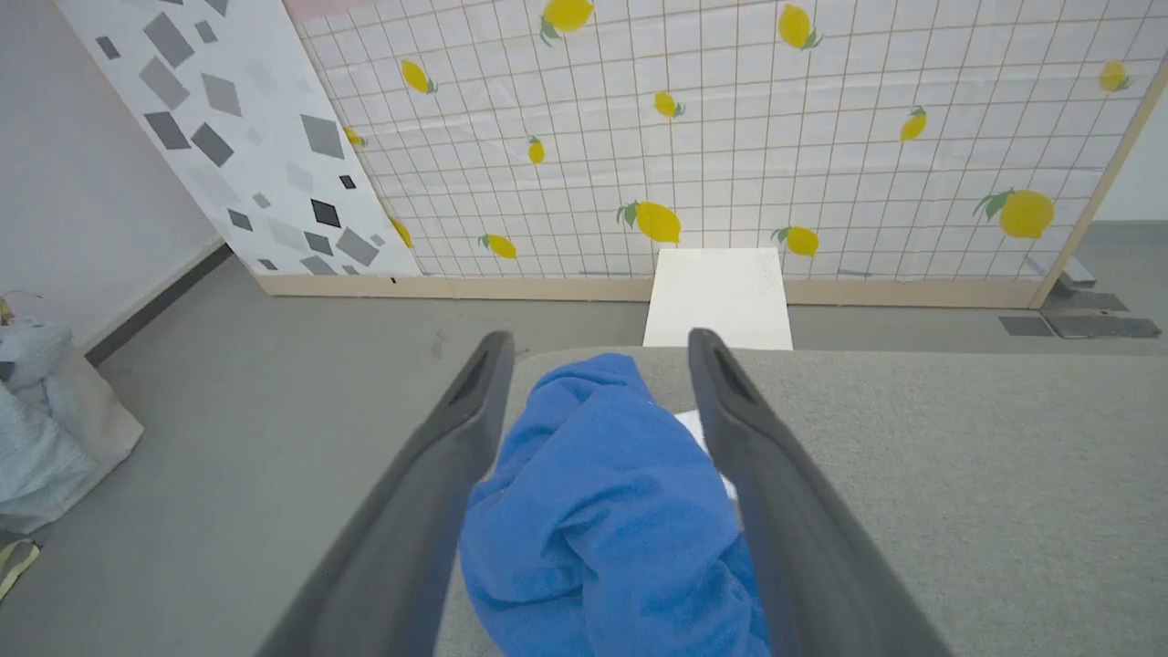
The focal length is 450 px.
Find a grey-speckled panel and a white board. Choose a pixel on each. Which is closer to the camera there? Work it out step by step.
Grey-speckled panel: pixel (229, 119), depth: about 77.8 cm
White board: pixel (721, 297), depth: about 67.1 cm
Depths: 67.1 < 77.8
Closer: white board
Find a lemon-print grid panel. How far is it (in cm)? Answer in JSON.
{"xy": [730, 137], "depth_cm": 63.0}
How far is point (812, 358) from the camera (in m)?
0.335
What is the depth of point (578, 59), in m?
0.604
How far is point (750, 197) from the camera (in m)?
0.684
